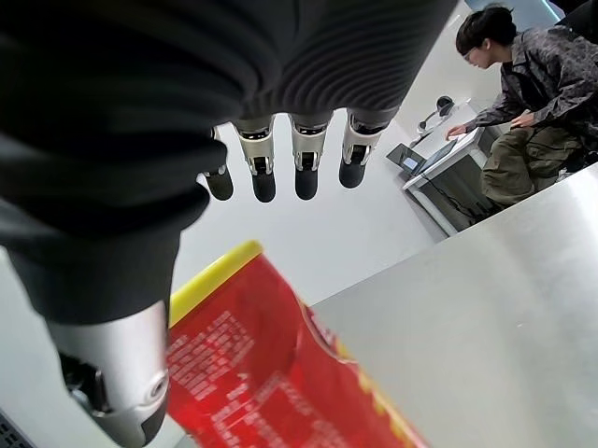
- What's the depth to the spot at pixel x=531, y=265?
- 35 cm
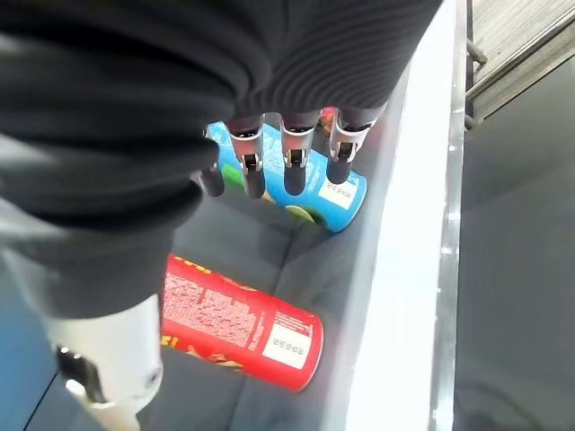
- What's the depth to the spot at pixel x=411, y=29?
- 6 cm
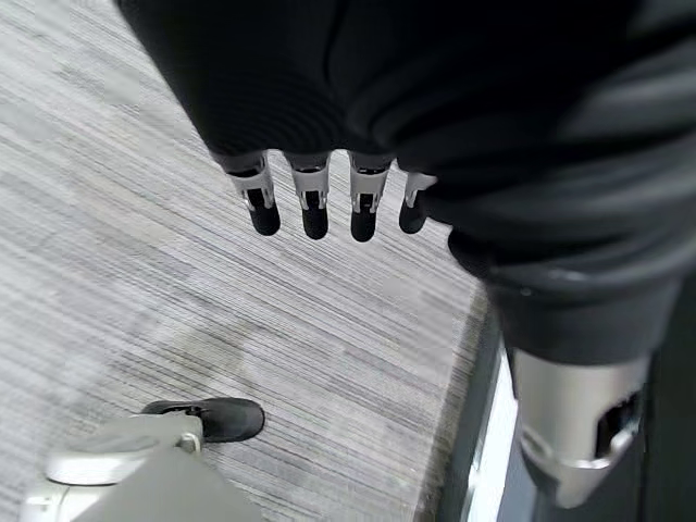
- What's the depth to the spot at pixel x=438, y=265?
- 78 cm
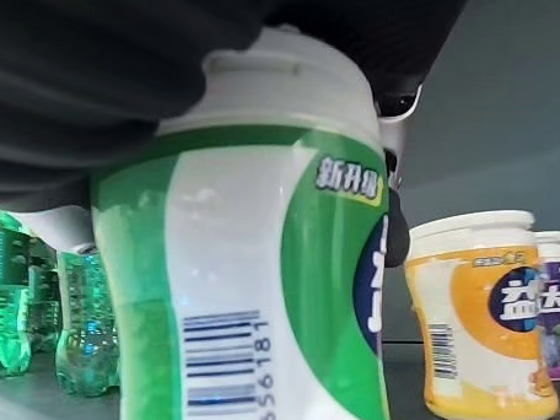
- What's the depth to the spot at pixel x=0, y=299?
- 36 cm
